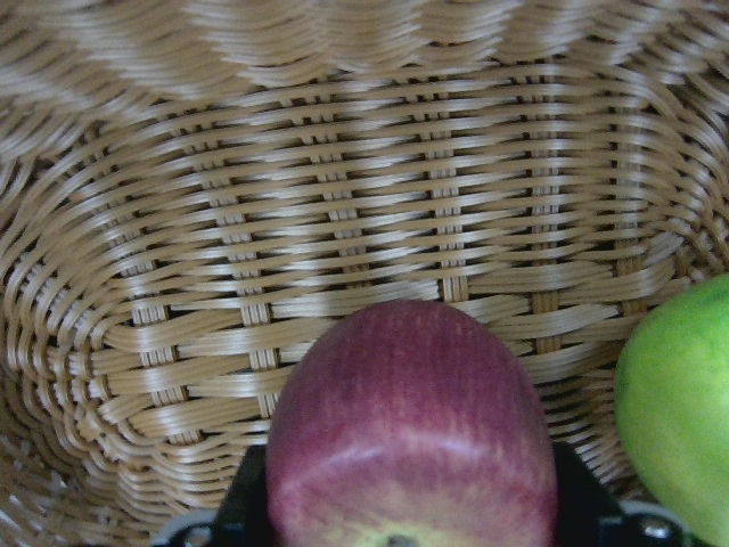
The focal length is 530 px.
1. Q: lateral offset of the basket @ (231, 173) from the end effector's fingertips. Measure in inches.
2.0 inches to the left
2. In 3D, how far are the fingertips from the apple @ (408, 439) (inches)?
roughly 1.9 inches
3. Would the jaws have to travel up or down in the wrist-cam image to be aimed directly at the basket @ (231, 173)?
up
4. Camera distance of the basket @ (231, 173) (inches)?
roughly 6.2 inches
